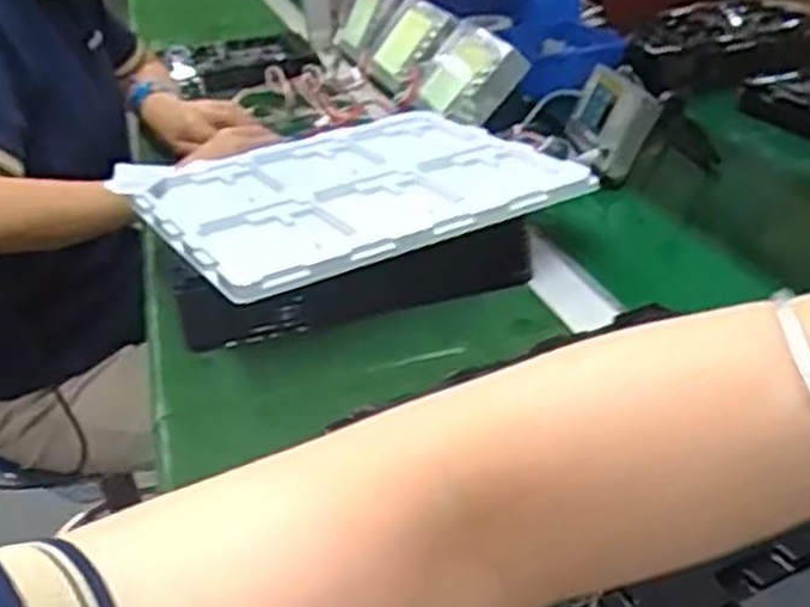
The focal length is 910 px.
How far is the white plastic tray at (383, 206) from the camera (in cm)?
84.1
